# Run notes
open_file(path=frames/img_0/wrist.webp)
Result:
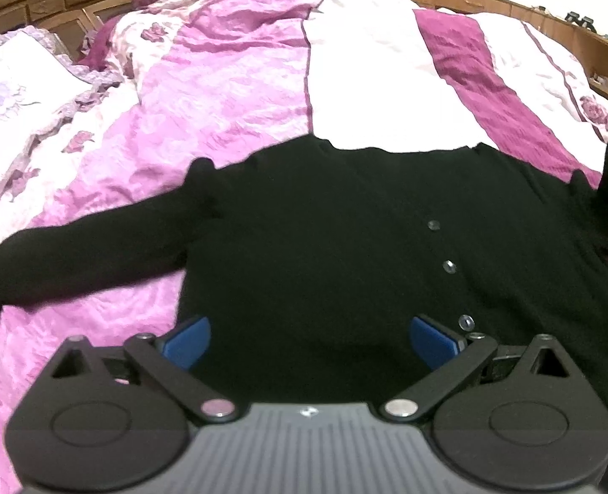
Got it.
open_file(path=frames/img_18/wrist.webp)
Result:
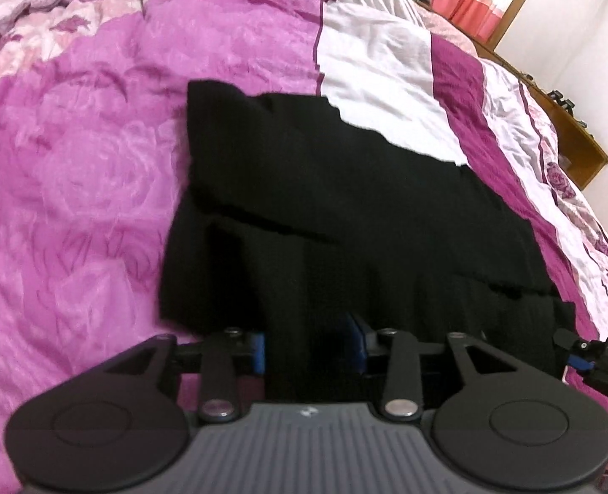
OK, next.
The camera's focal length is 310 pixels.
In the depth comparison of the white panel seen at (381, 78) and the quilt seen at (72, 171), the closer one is the quilt.
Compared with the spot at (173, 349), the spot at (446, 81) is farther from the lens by 20.3 inches.
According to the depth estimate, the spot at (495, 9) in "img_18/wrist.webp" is 66.5 inches from the camera.
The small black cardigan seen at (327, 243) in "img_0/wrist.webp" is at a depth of 10.7 inches.
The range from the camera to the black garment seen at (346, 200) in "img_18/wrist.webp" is 10.0 inches.
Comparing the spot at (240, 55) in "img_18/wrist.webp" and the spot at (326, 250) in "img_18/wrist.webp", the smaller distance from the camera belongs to the spot at (326, 250) in "img_18/wrist.webp".
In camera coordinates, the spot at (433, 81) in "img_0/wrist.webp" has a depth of 21.0 inches.
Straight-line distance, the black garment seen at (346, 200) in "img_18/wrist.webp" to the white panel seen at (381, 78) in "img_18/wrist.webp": 18.2 inches.
